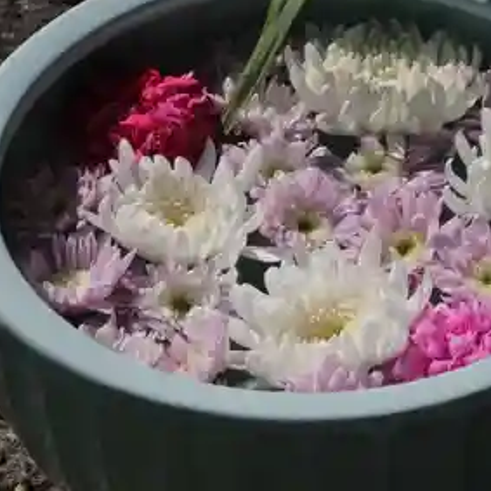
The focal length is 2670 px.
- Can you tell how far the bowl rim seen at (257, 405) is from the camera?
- ~1.17 metres
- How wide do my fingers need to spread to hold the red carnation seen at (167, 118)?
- ~0.06 metres
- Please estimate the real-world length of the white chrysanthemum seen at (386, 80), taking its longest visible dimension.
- ~0.10 metres
